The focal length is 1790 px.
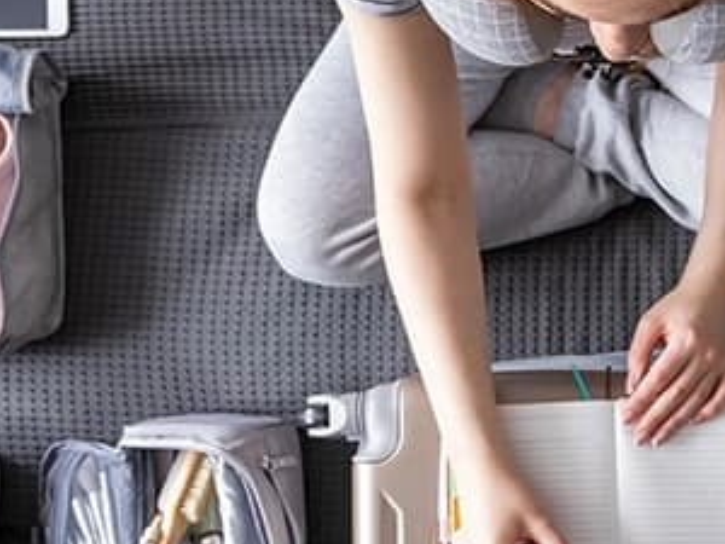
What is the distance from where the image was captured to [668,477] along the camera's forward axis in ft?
4.22

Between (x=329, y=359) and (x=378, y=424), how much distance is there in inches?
5.7

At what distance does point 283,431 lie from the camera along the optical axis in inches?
57.8

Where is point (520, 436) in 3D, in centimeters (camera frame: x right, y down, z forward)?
(12, 12, 130)

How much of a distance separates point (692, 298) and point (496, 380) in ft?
0.57

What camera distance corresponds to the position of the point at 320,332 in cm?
149

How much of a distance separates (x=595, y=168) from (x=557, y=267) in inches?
3.8

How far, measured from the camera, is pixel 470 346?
1.25 meters

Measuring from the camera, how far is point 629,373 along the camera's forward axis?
1.30 metres

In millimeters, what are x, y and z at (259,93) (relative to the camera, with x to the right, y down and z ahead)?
(-84, -150, 1511)

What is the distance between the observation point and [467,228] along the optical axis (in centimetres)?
122

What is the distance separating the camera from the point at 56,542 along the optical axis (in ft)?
4.88

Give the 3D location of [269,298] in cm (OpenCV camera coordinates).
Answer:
(-7, 2, 150)

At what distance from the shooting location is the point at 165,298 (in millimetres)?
1518

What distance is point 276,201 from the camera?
142cm
